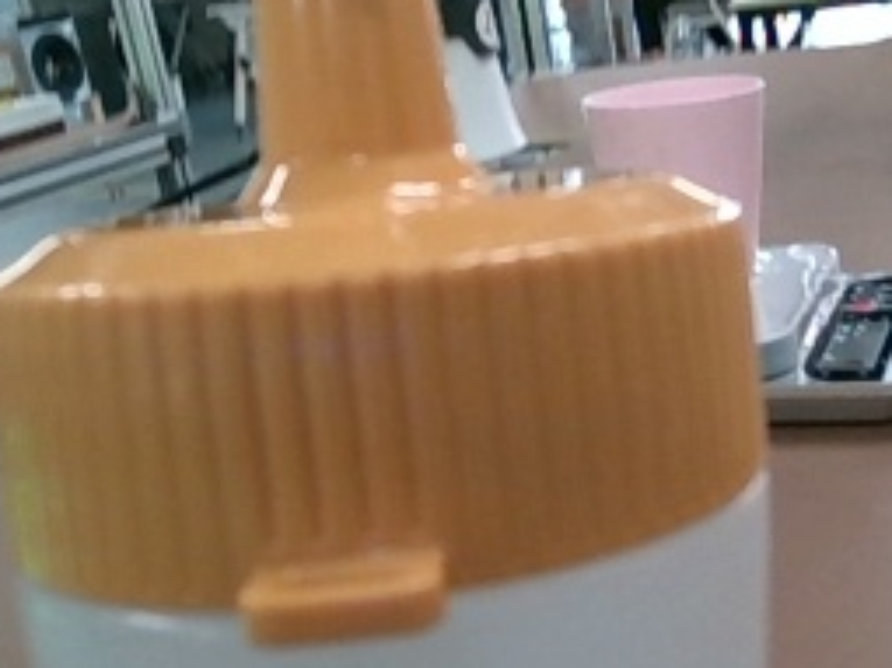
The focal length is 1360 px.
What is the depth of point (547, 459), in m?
0.079
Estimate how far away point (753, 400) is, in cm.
9.2
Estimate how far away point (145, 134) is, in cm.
203.6
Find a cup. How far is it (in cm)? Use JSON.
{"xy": [683, 124], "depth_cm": 53.1}
